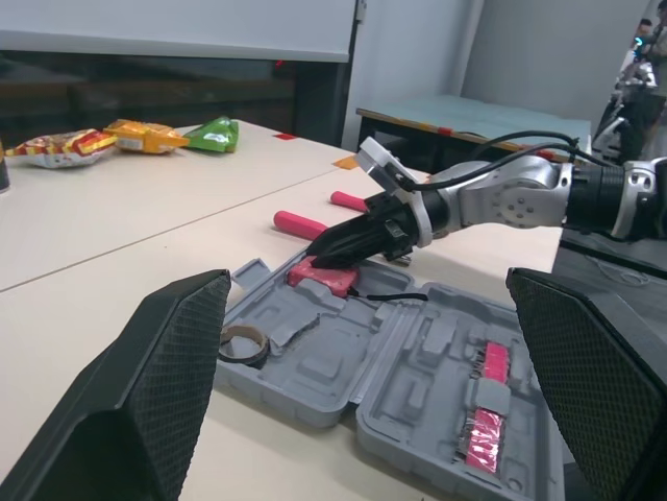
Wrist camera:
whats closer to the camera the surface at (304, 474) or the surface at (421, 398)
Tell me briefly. Going with the surface at (304, 474).
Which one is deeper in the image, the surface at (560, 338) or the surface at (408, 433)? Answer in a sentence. The more distant is the surface at (408, 433).
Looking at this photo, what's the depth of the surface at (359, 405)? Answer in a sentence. I'd estimate 254 millimetres.
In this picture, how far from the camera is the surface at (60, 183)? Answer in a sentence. Its depth is about 533 millimetres.
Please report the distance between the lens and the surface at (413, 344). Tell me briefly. 318 millimetres, roughly.
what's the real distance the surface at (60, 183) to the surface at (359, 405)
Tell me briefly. Roughly 505 millimetres.
